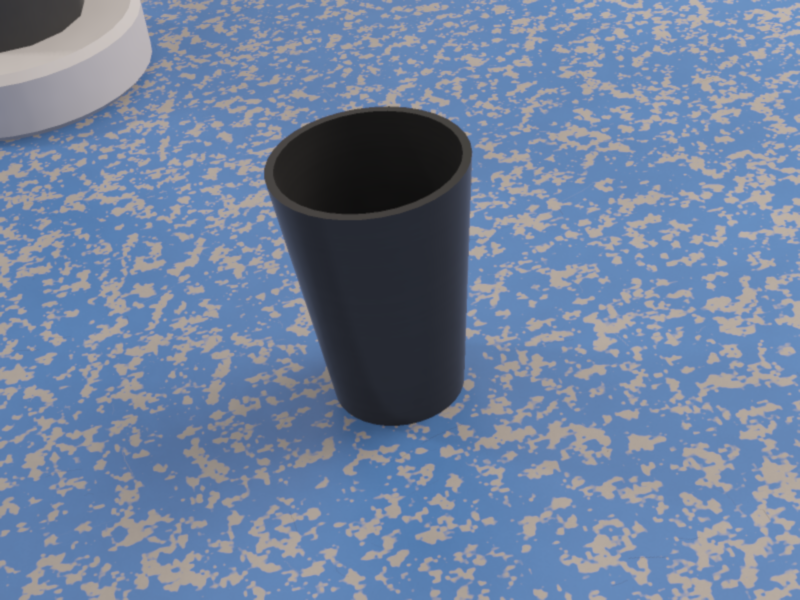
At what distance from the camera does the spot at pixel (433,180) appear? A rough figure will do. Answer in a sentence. The spot at pixel (433,180) is at a depth of 19 inches.
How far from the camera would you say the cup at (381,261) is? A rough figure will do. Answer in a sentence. The photo places the cup at (381,261) at a depth of 17 inches.
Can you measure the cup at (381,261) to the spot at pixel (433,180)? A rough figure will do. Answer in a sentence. The direct distance between the cup at (381,261) and the spot at pixel (433,180) works out to 2 inches.
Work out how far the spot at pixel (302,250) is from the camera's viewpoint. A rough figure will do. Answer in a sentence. The spot at pixel (302,250) is at a depth of 17 inches.
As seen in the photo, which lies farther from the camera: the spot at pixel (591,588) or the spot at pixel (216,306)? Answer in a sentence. Ranking the spot at pixel (591,588) and the spot at pixel (216,306) by depth, the farther comes out as the spot at pixel (216,306).
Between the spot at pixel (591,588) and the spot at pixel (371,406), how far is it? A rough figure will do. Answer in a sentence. The actual distance between the spot at pixel (371,406) and the spot at pixel (591,588) is close to 4 inches.
